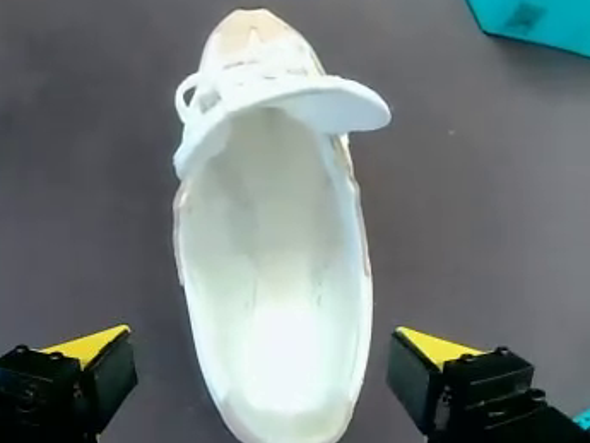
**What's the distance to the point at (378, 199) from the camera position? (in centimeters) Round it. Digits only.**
27

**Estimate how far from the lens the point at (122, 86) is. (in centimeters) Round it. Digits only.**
27

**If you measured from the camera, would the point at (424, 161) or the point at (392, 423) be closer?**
point at (392, 423)

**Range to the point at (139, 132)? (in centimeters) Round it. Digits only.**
26

